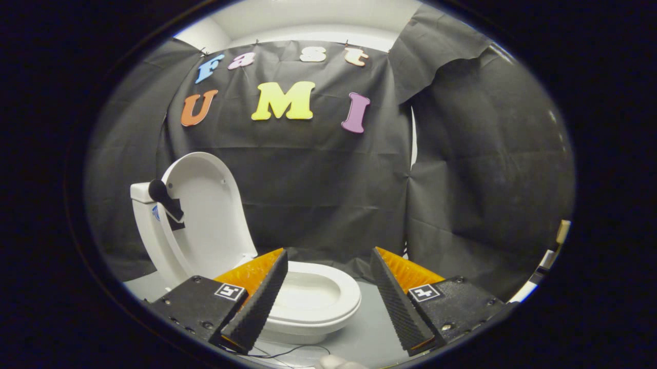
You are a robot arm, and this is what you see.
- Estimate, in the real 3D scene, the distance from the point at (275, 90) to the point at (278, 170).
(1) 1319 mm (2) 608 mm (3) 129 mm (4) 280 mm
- (2) 608 mm
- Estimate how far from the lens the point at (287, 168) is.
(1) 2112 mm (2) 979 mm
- (2) 979 mm
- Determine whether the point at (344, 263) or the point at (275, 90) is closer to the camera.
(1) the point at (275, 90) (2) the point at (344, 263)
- (1) the point at (275, 90)
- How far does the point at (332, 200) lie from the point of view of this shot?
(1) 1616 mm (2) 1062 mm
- (2) 1062 mm
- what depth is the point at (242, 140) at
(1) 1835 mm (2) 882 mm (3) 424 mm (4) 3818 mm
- (2) 882 mm
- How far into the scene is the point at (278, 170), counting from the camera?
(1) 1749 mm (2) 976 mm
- (2) 976 mm
